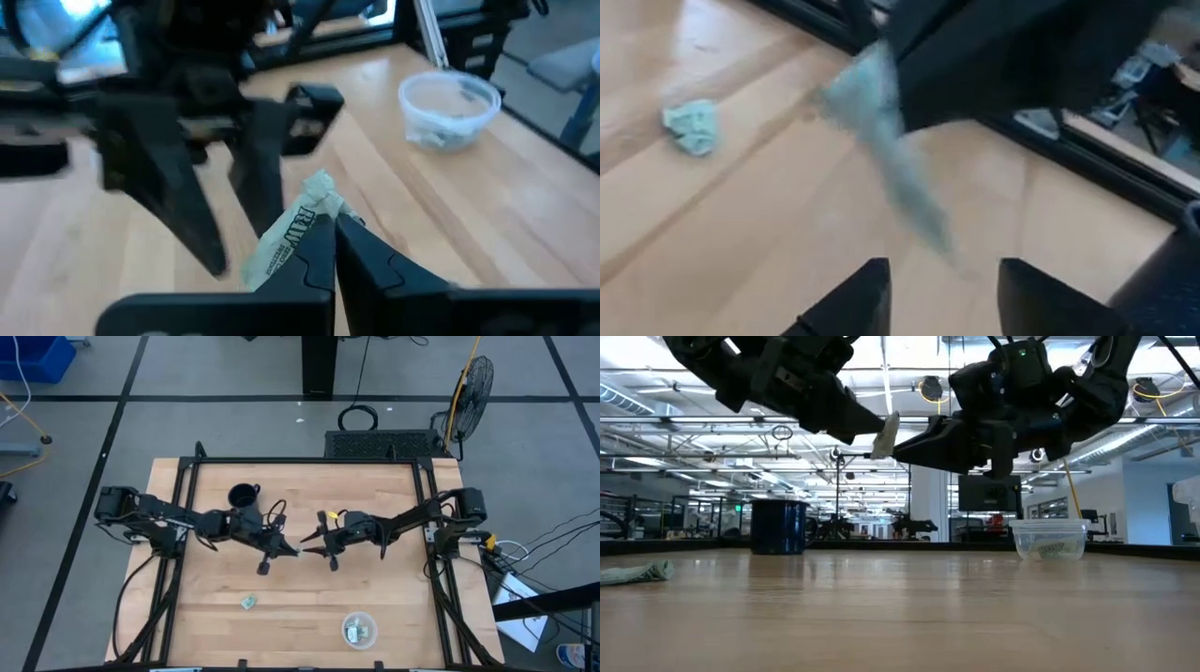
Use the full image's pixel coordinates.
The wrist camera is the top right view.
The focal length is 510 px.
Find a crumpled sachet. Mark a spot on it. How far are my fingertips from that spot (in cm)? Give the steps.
Where the fingertips would meet: at (941, 278), depth ~ 10.9 cm
Crumpled sachet: at (694, 126), depth ~ 31.0 cm
Ahead = object depth - fingertip depth = 31.0 - 10.9 = 20.1 cm
Right of the fingertips ~ -13.1 cm
Down from the fingertips ~ -5.8 cm
Total distance = sqrt(ahead**2 + right**2 + down**2) = sqrt(20.1**2 + (-13.1)**2 + (-5.8)**2) = 24.7 cm
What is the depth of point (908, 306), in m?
0.28
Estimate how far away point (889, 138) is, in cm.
10.3
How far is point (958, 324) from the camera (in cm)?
27.9
